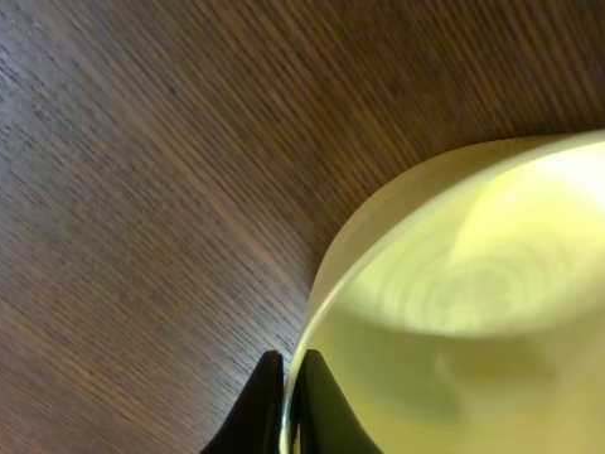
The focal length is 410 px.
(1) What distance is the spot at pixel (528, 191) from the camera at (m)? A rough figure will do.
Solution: The spot at pixel (528, 191) sits about 0.11 m away.
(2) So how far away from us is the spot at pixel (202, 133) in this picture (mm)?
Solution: Around 104 mm.
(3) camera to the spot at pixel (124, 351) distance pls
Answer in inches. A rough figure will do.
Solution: I'd say 5 in.
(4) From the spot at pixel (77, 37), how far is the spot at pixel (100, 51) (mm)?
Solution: The distance is about 6 mm.
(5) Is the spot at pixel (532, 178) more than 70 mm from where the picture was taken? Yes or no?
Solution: Yes
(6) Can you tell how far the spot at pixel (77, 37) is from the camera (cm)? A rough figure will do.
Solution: Looks like 9 cm.
